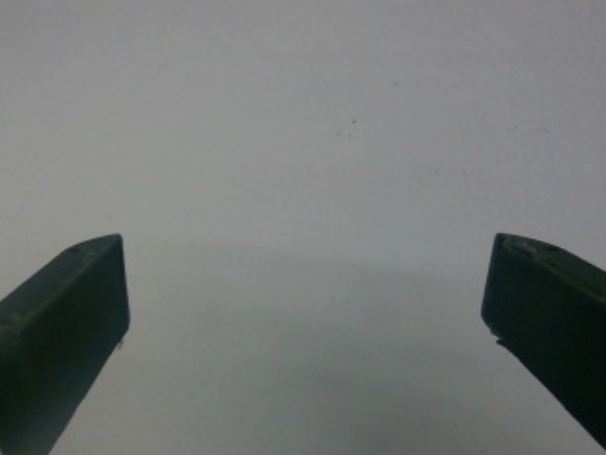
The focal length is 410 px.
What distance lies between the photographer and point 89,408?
0.140 meters

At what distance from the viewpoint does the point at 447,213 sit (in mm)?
184

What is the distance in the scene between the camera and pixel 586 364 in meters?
0.072

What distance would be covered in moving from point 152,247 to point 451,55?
202 millimetres

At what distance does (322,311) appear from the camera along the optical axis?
0.159m

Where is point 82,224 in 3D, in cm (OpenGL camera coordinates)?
(-10.6, 0.1, -18.8)

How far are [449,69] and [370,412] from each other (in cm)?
19.4

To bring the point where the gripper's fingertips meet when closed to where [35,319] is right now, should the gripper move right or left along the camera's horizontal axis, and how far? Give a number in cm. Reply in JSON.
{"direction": "left", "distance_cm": 4.0}

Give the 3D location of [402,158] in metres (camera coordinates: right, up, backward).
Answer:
(0.047, 0.033, -0.204)

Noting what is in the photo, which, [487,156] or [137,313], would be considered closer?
[137,313]

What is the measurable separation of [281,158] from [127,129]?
93 mm

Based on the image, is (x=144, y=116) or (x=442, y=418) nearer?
(x=442, y=418)

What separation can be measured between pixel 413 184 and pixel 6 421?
0.568 feet

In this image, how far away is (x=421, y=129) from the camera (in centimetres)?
21.5

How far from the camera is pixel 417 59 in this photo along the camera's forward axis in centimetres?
24.9

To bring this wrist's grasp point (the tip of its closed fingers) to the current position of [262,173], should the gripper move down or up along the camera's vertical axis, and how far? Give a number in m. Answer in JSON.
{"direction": "up", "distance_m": 0.033}

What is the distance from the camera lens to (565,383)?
0.077m

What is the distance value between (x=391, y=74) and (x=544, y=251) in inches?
7.17

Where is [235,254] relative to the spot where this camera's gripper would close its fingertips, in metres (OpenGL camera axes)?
(-0.028, -0.005, -0.062)

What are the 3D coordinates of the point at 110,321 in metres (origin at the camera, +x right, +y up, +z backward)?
(-0.041, -0.020, -0.084)

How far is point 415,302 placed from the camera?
16.0cm

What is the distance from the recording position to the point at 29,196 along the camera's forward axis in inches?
7.88

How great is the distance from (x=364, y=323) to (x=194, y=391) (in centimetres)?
6.6

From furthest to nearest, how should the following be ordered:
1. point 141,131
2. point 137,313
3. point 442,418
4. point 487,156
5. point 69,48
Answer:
1. point 69,48
2. point 141,131
3. point 487,156
4. point 137,313
5. point 442,418

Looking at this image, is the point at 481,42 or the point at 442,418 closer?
the point at 442,418

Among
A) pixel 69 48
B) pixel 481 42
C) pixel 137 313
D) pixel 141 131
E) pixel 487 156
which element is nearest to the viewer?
pixel 137 313

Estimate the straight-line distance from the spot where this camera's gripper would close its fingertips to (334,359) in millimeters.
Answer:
55
